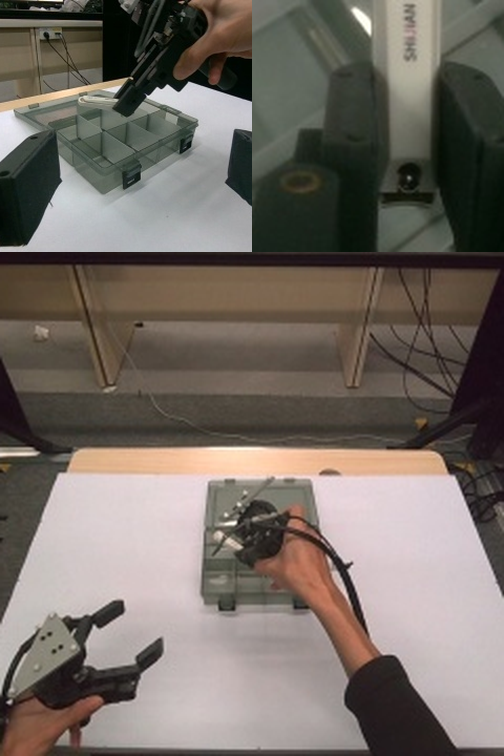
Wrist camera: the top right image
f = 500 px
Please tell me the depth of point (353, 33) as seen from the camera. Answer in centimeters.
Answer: 18.5
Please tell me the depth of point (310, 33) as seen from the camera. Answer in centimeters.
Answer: 18.6
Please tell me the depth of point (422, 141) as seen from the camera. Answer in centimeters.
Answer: 9.1
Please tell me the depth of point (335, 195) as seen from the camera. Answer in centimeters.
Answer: 6.7
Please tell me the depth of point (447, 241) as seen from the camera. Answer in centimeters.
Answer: 17.9
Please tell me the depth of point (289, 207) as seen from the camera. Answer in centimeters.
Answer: 6.5
